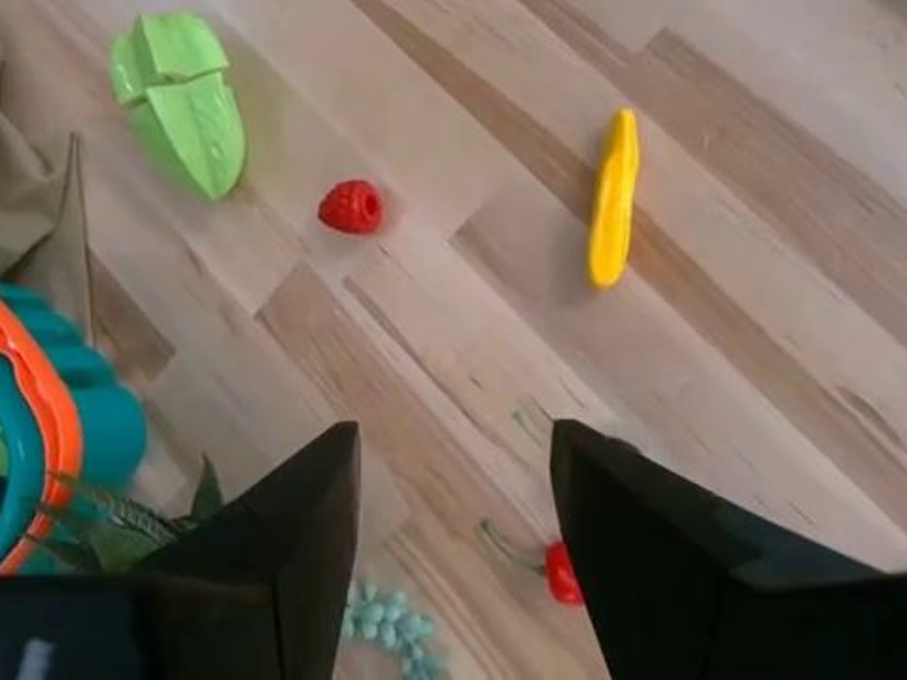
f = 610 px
[INFO] sideways alignment to the red berry at pixel column 348, row 210: Left: 34 millimeters
[INFO] Cam view up-or-down from the tool axis for the red berry at pixel column 348, row 210: Up
[INFO] the red berry at pixel column 348, row 210 offset from the gripper tips along pointing direction: 157 millimeters
